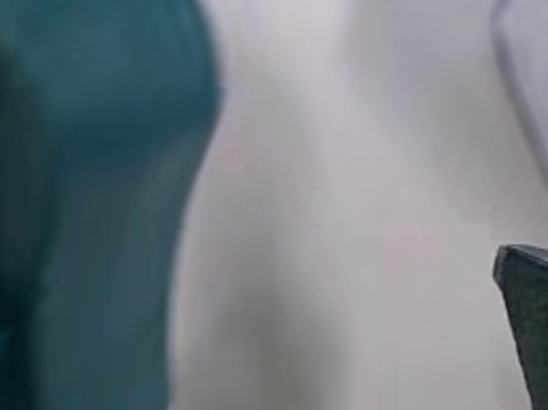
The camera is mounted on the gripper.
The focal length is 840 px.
For my depth test, please say which of point (319,311) and point (521,207) is the farther object.

point (521,207)

For my depth test, please say which of point (536,92) and point (272,374) is the farther object.

point (536,92)

In this picture, how far from the camera is point (262,370)?

14.1 centimeters

how far is it point (319,311) to point (272,374)

1.8 centimeters

